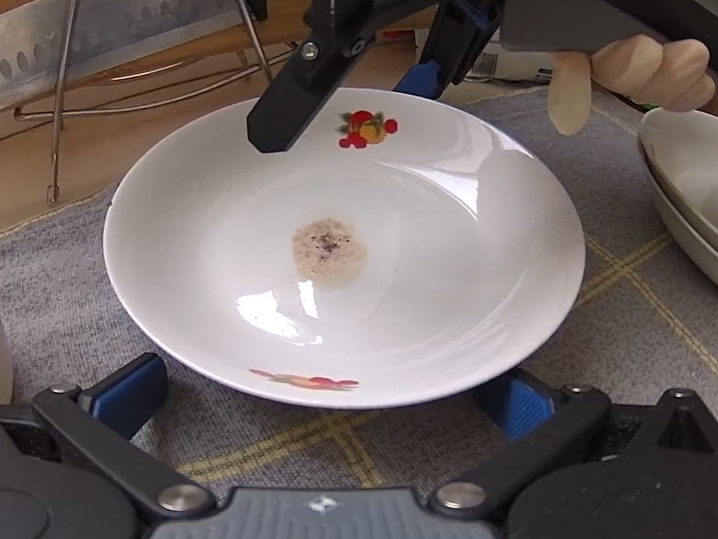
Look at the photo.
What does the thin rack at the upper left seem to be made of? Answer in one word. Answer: Metal
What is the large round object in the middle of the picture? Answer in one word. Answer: Plate
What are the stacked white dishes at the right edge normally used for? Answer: Holding or serving food
How wide must the gripper open to fit around the dried brown stain @ (329, 249)? Measure in cm. Answer: 2.9 centimetres wide.
